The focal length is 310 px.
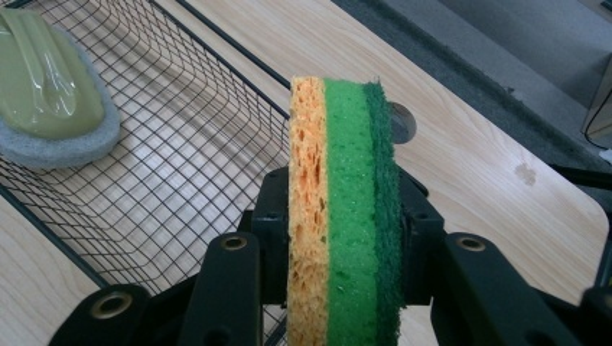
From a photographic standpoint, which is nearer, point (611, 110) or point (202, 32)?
point (202, 32)

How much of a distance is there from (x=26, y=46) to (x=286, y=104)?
0.195m

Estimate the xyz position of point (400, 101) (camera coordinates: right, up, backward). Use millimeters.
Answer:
(101, 76, -335)

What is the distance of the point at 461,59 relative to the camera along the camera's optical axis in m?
1.199

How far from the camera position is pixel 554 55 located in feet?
4.354

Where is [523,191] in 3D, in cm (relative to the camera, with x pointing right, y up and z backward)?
(22.8, -1.9, -32.6)

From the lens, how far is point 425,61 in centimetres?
116.0

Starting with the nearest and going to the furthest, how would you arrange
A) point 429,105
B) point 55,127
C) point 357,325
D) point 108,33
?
1. point 357,325
2. point 55,127
3. point 108,33
4. point 429,105

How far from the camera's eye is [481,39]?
1.264 metres

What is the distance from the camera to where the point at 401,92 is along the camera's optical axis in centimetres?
33.9

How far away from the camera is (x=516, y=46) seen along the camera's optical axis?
50.90 inches

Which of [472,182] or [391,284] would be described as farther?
[472,182]

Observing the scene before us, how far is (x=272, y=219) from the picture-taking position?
0.245 ft

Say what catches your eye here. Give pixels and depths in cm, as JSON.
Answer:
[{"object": "scrub brush", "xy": [49, 92], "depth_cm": 20.9}, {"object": "sponge", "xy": [344, 216], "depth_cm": 7.2}]

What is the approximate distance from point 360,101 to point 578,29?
1.924 m

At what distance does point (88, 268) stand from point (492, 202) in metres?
0.336

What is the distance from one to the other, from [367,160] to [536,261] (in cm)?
31.7

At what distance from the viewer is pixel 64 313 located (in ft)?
0.700
